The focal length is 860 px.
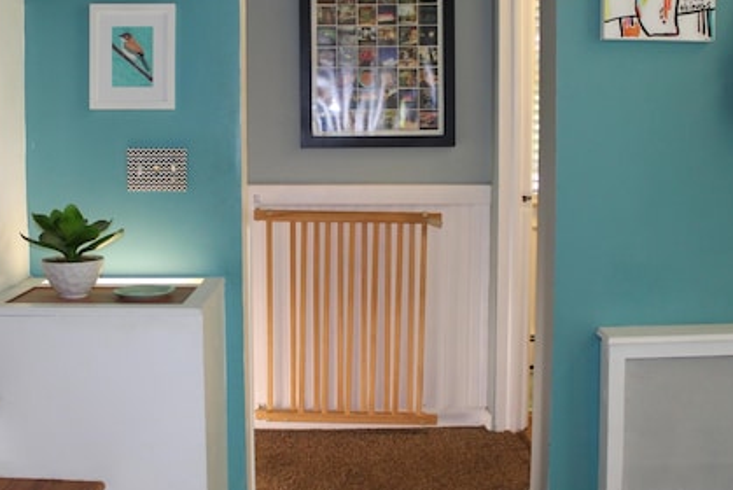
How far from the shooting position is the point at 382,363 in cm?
352

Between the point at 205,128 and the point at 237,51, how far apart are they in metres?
0.23

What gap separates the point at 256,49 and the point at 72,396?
1.74 meters

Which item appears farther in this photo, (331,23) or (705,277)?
(331,23)

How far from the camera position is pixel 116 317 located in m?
2.10

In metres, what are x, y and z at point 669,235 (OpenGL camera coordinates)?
(0.88, 0.03, -2.53)

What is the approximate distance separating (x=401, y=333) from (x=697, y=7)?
5.47 feet

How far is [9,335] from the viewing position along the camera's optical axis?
2.11 m

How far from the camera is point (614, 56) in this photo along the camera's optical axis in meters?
2.44

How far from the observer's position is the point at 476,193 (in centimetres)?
343

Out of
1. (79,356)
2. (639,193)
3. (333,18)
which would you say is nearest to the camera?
(79,356)

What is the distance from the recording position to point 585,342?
8.32 ft

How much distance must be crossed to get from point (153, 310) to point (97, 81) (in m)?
0.72

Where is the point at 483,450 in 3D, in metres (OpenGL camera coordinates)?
(0.44, -0.77, -3.29)

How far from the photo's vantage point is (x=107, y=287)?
2.35 meters

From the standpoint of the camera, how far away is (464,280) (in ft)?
11.5

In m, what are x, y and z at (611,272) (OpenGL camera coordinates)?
(0.71, -0.08, -2.52)

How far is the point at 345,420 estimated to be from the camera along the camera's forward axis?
3.48 metres

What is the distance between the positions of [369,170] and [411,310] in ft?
1.92

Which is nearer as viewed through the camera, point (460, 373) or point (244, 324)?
point (244, 324)

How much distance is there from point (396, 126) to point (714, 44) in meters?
1.29

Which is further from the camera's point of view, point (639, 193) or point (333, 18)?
point (333, 18)

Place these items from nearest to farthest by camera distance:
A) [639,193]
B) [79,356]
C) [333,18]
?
1. [79,356]
2. [639,193]
3. [333,18]
